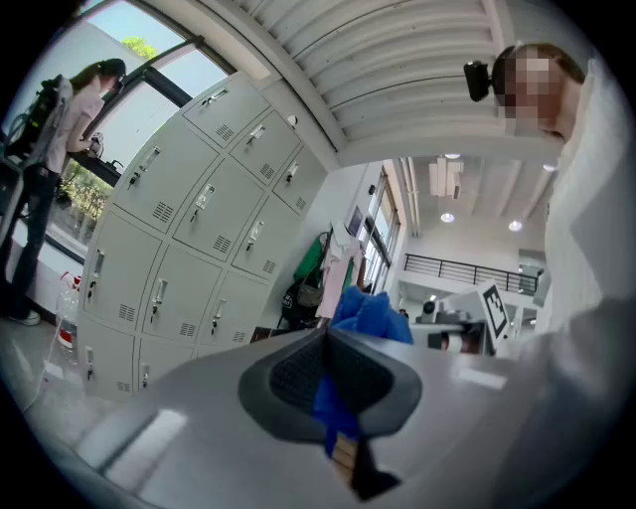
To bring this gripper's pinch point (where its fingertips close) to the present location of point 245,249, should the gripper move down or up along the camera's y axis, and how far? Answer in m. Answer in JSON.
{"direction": "up", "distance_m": 0.084}

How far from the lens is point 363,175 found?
2.29m

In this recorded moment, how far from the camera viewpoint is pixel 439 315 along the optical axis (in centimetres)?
14.0

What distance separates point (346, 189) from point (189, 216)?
6.314 feet

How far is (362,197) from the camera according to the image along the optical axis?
7.599ft

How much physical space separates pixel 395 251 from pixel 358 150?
13.876ft

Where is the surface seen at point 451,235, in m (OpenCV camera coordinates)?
(4.779, -0.724, 4.354)

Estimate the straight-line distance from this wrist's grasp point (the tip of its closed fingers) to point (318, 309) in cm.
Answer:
122.1

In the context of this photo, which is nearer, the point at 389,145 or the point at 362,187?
the point at 389,145

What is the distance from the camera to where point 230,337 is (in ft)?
2.29

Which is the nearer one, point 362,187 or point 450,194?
point 362,187

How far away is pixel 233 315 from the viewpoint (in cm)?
70.4

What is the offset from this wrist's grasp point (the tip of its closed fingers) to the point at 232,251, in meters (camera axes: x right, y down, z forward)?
(-0.433, -0.073, 0.558)

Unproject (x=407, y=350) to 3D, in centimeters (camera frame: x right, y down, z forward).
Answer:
(4.7, 5.0, 6.4)

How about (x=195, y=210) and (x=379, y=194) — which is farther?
(x=379, y=194)

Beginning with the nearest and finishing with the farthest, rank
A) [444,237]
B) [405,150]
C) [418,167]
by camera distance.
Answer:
[405,150]
[418,167]
[444,237]

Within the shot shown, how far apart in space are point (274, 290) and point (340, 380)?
4.543ft

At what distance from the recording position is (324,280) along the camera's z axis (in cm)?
141.1

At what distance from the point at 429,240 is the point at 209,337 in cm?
650.9

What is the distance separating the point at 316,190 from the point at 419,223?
5.54 metres

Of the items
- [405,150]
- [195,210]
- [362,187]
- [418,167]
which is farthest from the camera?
[418,167]

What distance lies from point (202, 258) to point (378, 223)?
3.74 meters

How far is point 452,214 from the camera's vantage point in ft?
13.00

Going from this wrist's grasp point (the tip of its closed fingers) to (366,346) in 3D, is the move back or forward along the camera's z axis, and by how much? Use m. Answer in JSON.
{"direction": "back", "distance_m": 0.034}

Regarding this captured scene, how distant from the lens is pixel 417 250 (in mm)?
5125

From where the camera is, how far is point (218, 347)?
64.7 cm

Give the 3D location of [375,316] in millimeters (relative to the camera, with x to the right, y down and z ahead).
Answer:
(40, 44, 100)
